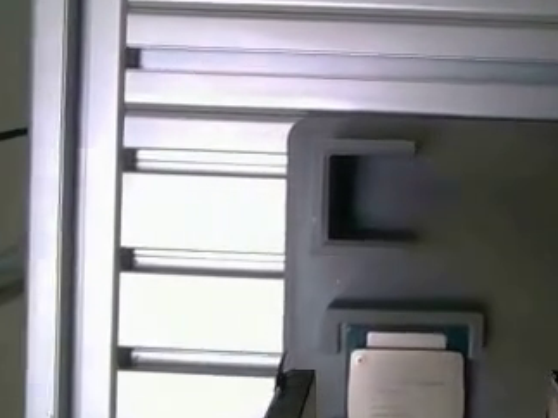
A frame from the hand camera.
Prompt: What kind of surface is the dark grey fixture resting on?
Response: It rests on a surface of silvery, slotted metal profiles.

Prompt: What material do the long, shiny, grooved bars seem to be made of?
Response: Metal

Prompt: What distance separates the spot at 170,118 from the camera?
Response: 27.6 centimeters.

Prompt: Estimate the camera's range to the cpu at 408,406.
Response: 24.7 centimeters.

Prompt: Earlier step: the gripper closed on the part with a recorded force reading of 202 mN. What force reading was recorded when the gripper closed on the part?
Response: 202 mN

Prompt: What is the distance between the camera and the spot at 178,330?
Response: 28.2 centimeters.

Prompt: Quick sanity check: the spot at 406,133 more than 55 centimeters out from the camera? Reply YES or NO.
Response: NO.

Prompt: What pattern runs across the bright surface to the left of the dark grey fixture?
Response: Parallel horizontal grooves run across it, making a striped pattern.

